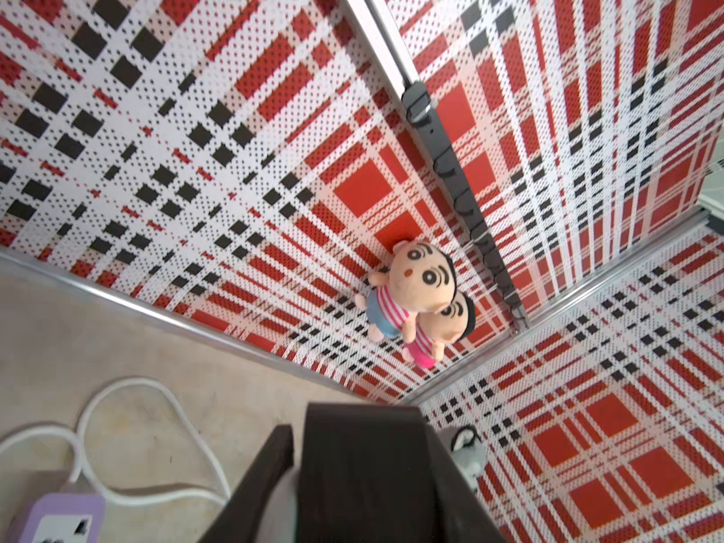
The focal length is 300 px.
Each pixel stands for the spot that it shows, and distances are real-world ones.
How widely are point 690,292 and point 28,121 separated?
121.9cm

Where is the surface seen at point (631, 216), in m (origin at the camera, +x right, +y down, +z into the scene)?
(0.626, -0.121, 0.730)

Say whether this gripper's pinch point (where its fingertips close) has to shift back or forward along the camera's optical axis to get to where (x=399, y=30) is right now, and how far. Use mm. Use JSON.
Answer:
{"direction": "forward", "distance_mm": 207}

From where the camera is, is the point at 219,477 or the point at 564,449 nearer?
the point at 219,477

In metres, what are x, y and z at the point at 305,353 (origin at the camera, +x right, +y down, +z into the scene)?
(-0.133, 0.179, 0.711)

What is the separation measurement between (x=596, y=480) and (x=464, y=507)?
89.7cm

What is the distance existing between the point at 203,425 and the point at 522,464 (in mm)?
767

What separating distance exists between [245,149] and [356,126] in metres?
0.142

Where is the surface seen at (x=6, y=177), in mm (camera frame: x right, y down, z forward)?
(-380, -94, 310)

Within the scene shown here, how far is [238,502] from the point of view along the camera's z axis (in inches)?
2.55

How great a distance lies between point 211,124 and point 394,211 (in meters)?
0.286

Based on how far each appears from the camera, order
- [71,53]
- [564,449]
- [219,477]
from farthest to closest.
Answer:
[564,449], [219,477], [71,53]

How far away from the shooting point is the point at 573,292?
2.830 ft

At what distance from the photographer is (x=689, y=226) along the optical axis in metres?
0.796

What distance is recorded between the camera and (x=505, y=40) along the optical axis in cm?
37.6

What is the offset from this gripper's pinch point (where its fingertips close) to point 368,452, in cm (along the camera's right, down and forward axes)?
(0.5, -0.9, -2.2)

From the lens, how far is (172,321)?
468 millimetres

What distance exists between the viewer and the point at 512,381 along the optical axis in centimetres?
87.4

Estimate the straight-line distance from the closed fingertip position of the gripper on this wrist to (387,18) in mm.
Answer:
339

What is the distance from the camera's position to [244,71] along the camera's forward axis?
12.34 inches

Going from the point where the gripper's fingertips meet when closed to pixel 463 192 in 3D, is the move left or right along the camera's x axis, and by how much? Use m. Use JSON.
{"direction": "right", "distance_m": 0.155}

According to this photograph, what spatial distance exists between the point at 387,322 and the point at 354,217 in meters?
0.177

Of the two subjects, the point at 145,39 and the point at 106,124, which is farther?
the point at 106,124

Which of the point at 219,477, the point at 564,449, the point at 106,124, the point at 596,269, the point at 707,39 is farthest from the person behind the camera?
the point at 596,269

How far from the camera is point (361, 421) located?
0.078 meters

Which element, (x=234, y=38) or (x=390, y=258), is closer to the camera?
(x=234, y=38)

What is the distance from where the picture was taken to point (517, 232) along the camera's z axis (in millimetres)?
629
